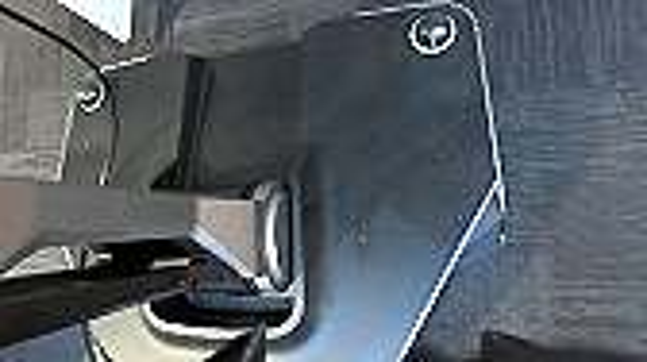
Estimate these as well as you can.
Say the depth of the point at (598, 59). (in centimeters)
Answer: 61cm
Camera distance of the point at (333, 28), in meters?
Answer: 0.47m
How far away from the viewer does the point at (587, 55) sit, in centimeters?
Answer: 62cm
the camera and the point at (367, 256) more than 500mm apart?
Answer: No
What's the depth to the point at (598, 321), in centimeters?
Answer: 55cm
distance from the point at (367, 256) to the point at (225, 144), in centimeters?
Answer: 27cm
